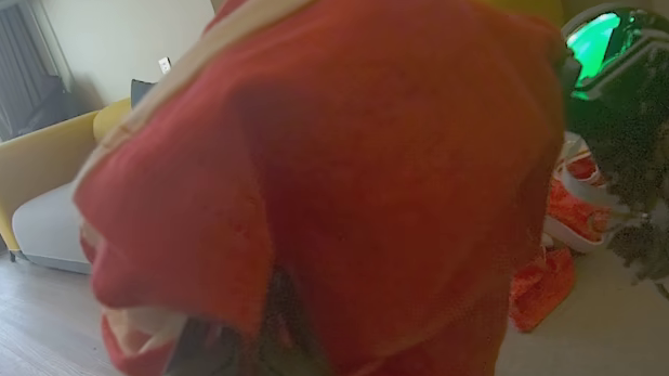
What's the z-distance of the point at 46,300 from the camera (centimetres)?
around 201.2 cm
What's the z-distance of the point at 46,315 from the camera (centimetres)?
around 184.9 cm
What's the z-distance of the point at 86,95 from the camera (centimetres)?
around 318.3 cm
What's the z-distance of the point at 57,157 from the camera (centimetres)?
around 257.0 cm
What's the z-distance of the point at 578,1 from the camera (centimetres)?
around 141.0 cm
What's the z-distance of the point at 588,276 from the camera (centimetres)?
around 49.1 cm
